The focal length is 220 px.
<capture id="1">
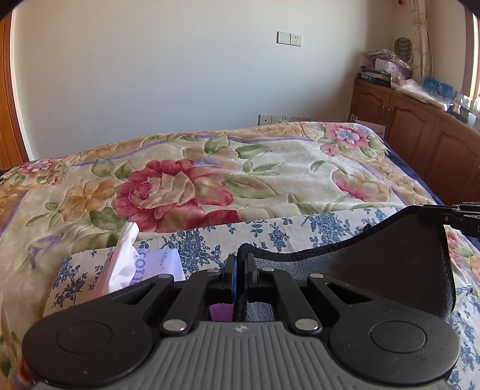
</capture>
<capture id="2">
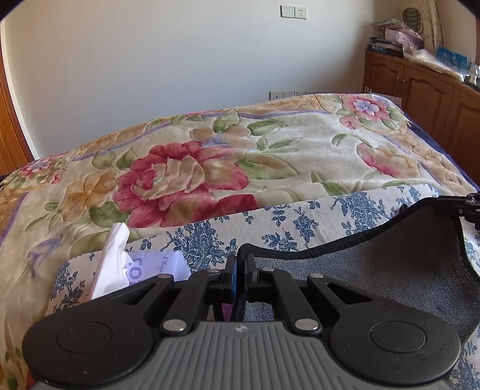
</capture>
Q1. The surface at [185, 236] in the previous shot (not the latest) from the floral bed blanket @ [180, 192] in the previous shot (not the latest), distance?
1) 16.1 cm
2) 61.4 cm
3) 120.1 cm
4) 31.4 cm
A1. 1

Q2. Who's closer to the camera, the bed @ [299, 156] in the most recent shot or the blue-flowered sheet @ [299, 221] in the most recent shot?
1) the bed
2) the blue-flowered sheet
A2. 2

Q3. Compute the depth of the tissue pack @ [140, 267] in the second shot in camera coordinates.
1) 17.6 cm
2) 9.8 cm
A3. 1

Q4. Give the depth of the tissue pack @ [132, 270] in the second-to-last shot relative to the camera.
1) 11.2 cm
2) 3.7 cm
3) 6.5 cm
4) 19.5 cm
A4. 4

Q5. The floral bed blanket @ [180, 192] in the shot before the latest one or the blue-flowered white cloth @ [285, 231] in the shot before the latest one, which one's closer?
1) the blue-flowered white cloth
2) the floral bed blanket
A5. 1

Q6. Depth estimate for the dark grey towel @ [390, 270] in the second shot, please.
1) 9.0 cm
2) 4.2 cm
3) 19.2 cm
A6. 3

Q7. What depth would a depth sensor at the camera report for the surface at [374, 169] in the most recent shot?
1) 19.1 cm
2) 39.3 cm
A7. 2

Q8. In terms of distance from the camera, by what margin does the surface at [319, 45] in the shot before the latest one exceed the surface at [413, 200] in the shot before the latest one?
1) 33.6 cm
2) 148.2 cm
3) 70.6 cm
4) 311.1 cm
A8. 3

